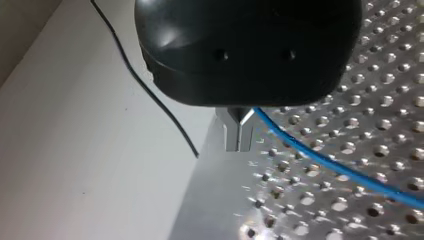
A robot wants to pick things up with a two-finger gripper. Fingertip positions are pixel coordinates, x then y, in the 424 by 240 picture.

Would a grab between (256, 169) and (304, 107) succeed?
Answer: Yes

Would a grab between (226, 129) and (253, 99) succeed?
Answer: No

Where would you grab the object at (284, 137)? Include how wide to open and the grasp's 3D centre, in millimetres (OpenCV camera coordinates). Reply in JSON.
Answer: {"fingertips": [[273, 164], [300, 135]], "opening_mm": 27, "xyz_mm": [48, 14, 203]}

